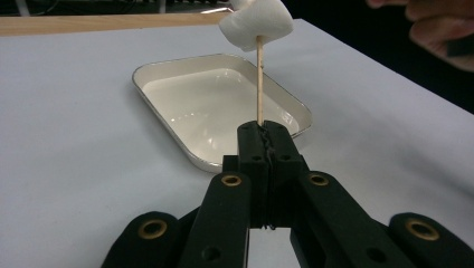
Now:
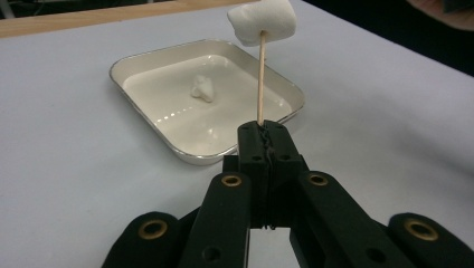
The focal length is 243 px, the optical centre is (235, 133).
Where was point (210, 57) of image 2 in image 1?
[225, 71]
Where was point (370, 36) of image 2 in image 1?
[375, 64]
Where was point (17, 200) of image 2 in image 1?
[40, 189]
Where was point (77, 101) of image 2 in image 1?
[99, 100]
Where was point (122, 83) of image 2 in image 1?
[142, 87]
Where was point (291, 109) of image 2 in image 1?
[299, 128]
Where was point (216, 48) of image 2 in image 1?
[231, 63]
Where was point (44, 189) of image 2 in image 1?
[65, 181]
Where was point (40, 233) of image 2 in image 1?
[61, 223]
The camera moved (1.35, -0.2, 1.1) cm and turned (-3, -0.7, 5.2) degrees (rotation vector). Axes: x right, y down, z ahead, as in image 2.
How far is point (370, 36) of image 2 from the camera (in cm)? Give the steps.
Same point in image 1: (375, 64)
Lens distortion: small
Corrected for the turn = (375, 64) rotated by (3, 0.7, -5.2) degrees = (374, 37)
Disparity in x = 374 − 370 = 4 px, too small to triangulate
Estimated depth ≈ 46.4 cm
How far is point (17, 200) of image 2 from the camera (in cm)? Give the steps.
Same point in image 1: (40, 189)
Lens distortion: small
Corrected for the turn = (40, 189) rotated by (3, 0.7, -5.2) degrees = (52, 192)
Disparity in x = 52 − 17 = 35 px
Pixels from centre = 52 − 235 = -183 px
Depth = (focal length × move right − pixels from centre × move ahead) / disparity = (243 × 1.35 − (-183) × 1.1) / 35 = (328.05 − (-201.3)) / 35 = 529.35 / 35 = 15.1 cm
